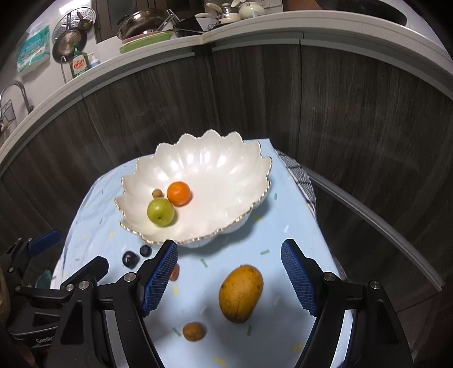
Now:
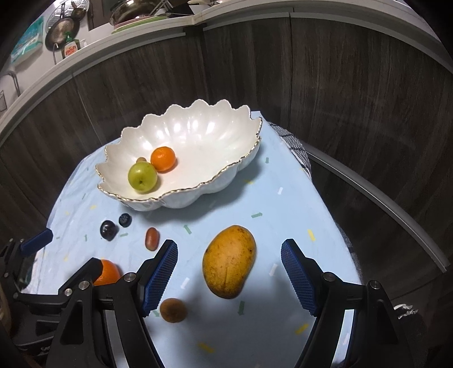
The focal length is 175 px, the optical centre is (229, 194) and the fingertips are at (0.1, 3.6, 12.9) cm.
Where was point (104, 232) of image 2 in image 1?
[126, 262]
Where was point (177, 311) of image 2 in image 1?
[197, 333]
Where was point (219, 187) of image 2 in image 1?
[233, 229]
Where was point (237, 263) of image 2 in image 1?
[248, 297]
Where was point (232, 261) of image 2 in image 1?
[243, 296]
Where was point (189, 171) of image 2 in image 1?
[203, 207]
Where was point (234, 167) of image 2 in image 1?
[247, 216]
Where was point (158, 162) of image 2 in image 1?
[174, 197]
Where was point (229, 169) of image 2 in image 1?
[243, 218]
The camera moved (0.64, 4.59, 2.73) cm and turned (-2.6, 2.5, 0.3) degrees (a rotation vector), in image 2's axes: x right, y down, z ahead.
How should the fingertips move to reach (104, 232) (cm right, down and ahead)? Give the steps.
Same point in image 1: (126, 262)
Lens distortion: too large to triangulate
Estimated depth ≈ 20.4 cm
Right of the camera ≈ -18.3 cm
Down from the camera ≈ 5.5 cm
Offset = (right, down, depth) - fingertips = (-18.3, 5.5, 20.4) - (0.1, 3.6, 12.9) = (-18.4, 1.9, 7.5) cm
Is that point where the fingertips would close? no
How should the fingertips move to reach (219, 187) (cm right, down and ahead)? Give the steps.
Same point in image 1: (233, 229)
Lens distortion: small
With the camera's turn undone = (233, 229) rotated by (2.6, -2.5, -0.3) degrees = (226, 221)
Shift in y = 221 - 187 = 34 px
Pixels from centre = 221 - 194 = 27 px
Depth = (focal length · move down - pixels from centre · move ahead) / shift = (175 · 4.59 - 27 · 2.73) / 34 = (803.25 - 73.71) / 34 = 729.54 / 34 = 21.5 cm
Right of the camera = (x - centre x) · depth / focal length = (219 - 229) · 21.5 / 175 = -1.2 cm
Down from the camera = (y - centre y) · depth / focal length = (187 - 194) · 21.5 / 175 = -0.9 cm
Offset = (right, down, depth) - fingertips = (-1.2, -0.9, 21.5) - (0.1, 3.6, 12.9) = (-1.3, -4.5, 8.6) cm
Is that point where the fingertips would close? no
